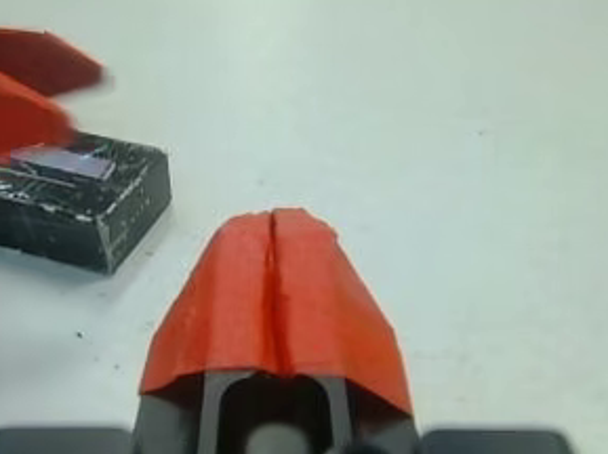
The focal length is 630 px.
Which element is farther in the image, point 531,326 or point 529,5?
point 529,5

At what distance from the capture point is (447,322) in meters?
0.225

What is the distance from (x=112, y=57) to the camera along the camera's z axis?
1.236ft

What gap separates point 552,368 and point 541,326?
20 millimetres

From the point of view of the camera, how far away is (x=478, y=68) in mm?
394

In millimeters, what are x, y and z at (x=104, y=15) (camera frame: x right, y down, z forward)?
(-133, -139, 423)

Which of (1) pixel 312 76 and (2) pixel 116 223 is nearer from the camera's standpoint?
(2) pixel 116 223

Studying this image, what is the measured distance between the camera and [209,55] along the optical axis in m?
0.387

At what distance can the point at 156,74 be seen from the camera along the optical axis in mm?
362

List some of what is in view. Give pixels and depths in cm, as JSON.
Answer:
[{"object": "closed box", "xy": [17, 196], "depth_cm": 22.1}]

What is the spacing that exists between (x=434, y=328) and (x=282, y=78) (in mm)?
198

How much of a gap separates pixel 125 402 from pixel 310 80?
0.235m

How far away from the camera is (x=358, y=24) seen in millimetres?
435

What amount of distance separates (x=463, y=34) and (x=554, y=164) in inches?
6.00

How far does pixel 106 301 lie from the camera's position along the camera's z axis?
0.219 meters

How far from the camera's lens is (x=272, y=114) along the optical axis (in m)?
0.336

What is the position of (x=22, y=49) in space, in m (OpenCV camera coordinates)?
(-0.107, -0.067, 0.240)

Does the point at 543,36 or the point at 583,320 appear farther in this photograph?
the point at 543,36
